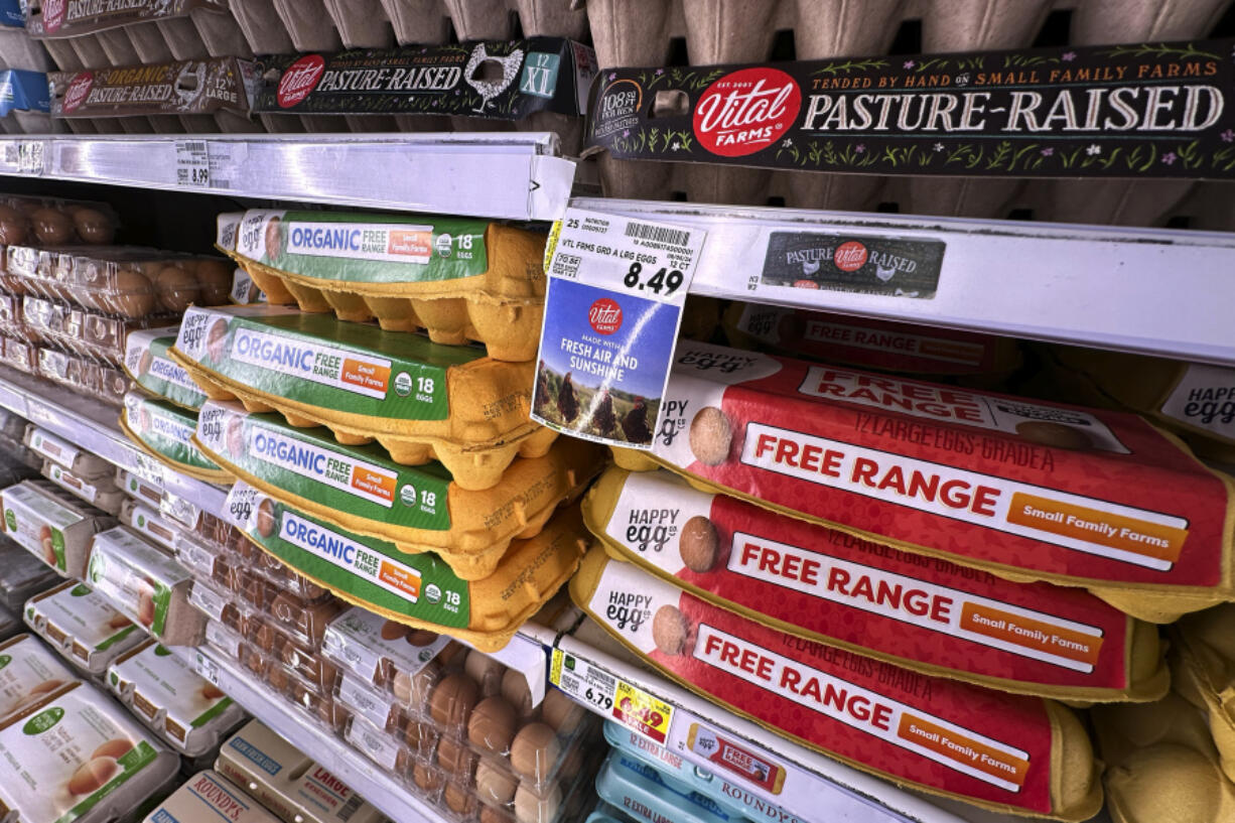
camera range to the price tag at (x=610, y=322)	429 millimetres
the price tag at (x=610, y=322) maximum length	140 millimetres
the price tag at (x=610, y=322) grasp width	83 millimetres
